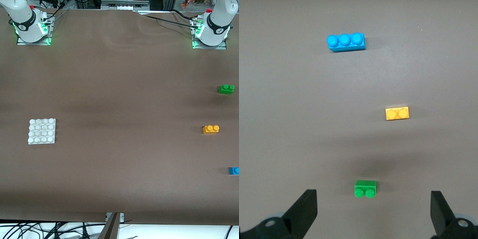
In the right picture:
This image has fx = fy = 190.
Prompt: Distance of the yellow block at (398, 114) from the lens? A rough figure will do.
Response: 53 cm

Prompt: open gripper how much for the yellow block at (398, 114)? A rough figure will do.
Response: 3 cm

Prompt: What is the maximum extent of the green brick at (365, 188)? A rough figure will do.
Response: 6 cm

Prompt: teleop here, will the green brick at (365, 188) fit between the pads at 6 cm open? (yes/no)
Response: Yes

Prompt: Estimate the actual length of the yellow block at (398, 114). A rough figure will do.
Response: 6 cm

